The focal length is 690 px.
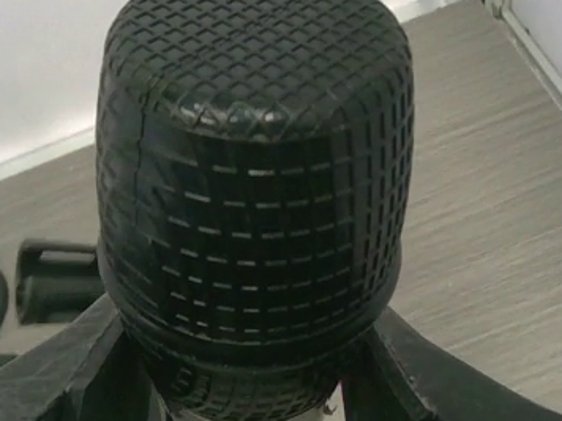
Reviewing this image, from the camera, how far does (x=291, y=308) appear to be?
0.287ft

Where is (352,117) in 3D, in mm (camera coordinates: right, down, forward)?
(8, -10, 75)

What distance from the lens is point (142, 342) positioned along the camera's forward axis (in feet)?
0.333

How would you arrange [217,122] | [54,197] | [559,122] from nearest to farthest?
[217,122] < [559,122] < [54,197]

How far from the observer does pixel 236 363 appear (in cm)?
9.3

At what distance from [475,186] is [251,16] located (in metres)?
0.512

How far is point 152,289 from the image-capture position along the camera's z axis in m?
0.089

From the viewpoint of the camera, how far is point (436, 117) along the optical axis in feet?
2.010

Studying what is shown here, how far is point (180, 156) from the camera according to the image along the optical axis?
7.5 centimetres

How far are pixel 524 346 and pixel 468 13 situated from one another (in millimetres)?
339

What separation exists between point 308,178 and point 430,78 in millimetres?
589

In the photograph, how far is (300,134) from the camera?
72 mm

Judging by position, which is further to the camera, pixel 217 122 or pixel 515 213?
pixel 515 213

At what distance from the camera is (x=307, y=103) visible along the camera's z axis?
0.073 meters

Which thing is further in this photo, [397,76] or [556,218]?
[556,218]

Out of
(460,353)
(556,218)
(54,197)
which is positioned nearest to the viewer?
(460,353)

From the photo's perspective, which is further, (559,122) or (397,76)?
(559,122)

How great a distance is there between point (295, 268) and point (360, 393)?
0.041 m

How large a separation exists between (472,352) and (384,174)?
447 millimetres

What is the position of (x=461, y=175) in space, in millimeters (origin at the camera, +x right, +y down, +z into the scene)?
(151, -29, 576)

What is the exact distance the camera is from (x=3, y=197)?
67.4 centimetres

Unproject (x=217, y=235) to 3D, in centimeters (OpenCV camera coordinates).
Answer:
(-0.7, 0.3, 8.0)

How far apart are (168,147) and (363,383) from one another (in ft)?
0.189
